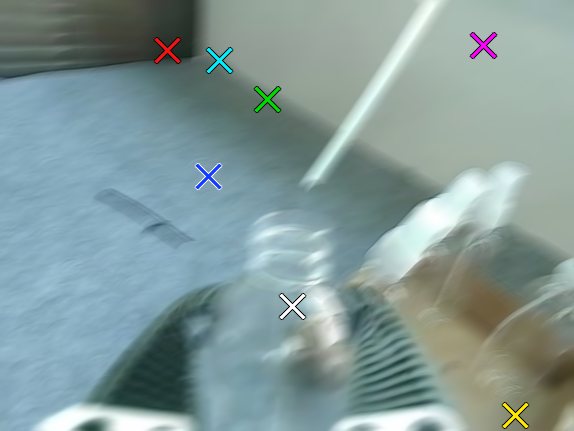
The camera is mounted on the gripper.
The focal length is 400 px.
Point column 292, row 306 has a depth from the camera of 98 mm.
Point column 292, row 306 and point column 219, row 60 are 694 mm apart.
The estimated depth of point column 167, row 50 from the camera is 704 mm.
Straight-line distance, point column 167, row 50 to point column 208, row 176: 376 mm.
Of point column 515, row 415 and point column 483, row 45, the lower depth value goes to point column 515, row 415.
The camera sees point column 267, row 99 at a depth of 639 mm.
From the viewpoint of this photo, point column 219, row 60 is 712 mm away.
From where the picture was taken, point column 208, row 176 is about 448 mm away.
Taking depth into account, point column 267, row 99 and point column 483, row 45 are 325 mm apart.
